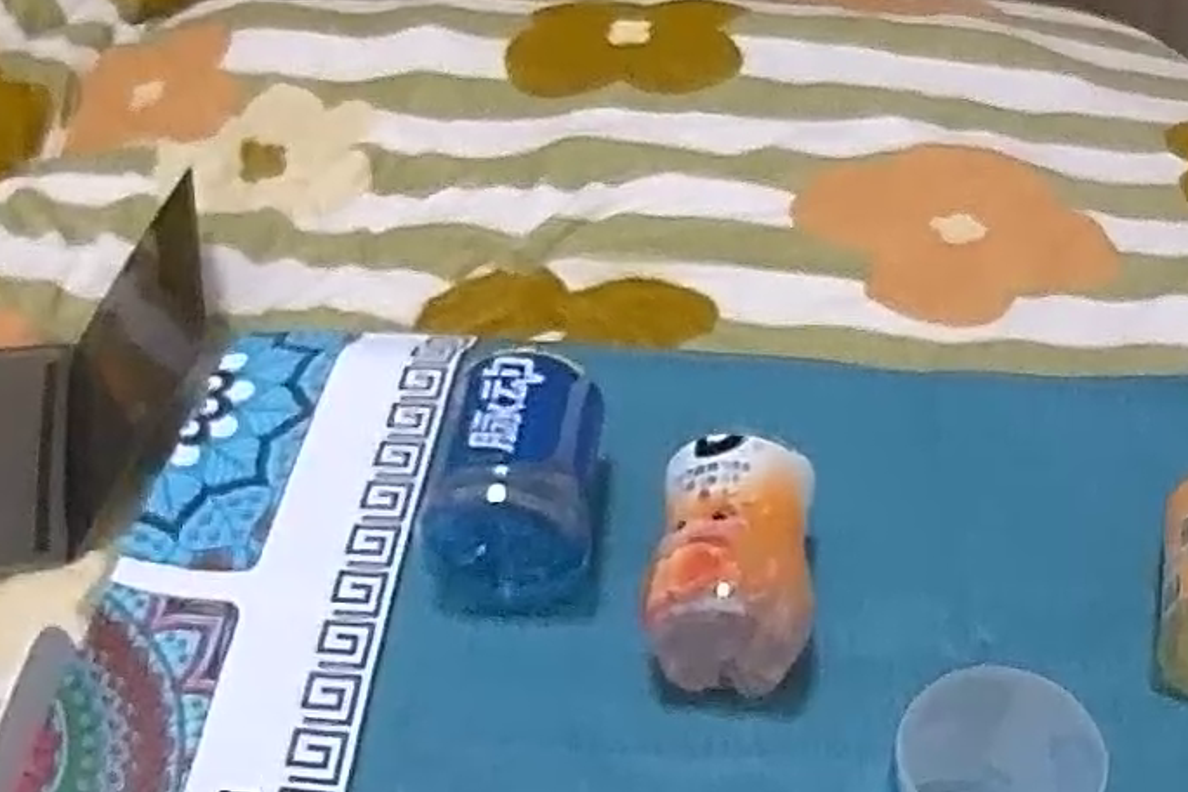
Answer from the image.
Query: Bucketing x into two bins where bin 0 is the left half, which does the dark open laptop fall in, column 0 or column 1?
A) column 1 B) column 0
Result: B
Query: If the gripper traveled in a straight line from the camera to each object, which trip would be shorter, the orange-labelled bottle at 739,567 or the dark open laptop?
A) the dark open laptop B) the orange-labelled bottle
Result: B
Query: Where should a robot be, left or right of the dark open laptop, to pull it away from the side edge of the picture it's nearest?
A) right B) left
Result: A
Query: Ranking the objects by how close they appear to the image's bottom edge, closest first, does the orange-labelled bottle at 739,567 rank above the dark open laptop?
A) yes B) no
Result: A
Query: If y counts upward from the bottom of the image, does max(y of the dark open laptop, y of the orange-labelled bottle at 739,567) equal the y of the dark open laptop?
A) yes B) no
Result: A
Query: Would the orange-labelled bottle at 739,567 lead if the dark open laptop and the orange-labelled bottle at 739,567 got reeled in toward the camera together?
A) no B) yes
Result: B
